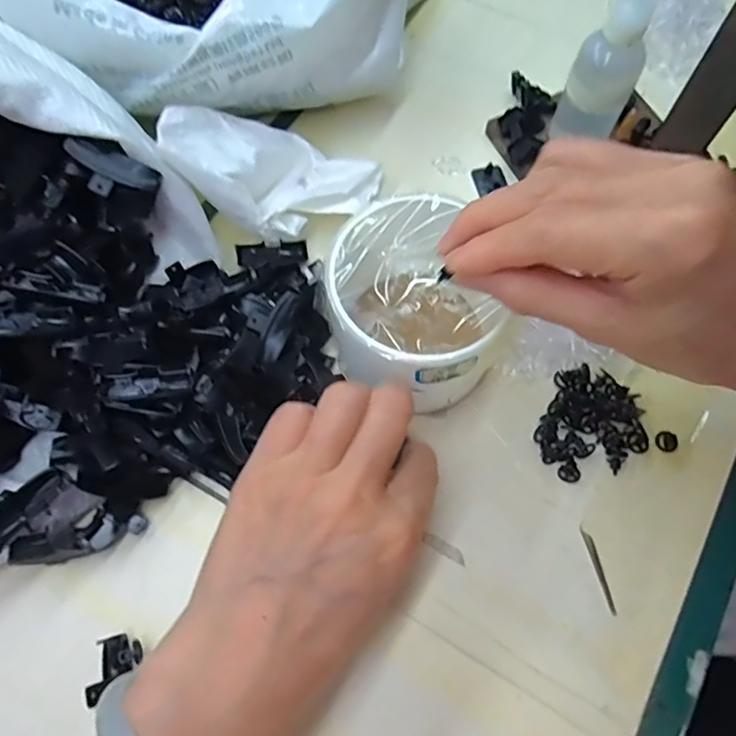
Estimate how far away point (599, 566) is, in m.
0.26
